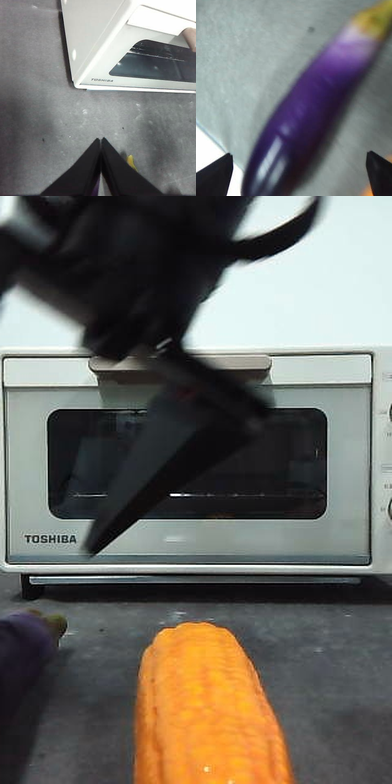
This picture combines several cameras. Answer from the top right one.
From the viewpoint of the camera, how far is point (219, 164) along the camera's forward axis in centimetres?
10.7

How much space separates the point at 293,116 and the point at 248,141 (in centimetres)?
6.7

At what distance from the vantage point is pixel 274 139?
0.19 meters

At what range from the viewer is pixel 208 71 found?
249 millimetres

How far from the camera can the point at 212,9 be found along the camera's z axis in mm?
240

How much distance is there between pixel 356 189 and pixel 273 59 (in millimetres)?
132

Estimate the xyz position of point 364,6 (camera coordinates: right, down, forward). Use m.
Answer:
(0.054, -0.070, 0.183)

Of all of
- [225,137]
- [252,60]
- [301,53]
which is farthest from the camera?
[225,137]

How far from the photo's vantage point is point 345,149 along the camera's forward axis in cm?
19.6

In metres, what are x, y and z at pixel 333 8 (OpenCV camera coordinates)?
(0.032, -0.072, 0.192)

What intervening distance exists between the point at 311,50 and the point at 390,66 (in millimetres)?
64

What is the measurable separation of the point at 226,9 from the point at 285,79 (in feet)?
0.30

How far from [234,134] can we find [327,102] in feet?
0.35

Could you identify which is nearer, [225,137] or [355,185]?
[355,185]

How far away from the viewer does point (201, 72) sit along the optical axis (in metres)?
0.25

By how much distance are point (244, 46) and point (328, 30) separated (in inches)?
3.25

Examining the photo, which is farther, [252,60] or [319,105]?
[252,60]

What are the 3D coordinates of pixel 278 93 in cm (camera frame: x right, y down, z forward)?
(-1.4, -0.4, 21.8)

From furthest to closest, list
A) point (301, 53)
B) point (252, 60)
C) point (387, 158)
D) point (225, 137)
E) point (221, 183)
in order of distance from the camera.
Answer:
point (225, 137)
point (252, 60)
point (301, 53)
point (387, 158)
point (221, 183)

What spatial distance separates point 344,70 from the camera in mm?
186

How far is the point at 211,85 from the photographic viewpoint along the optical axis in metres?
0.25

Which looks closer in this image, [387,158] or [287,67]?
[387,158]

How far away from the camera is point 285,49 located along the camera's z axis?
21.1 centimetres
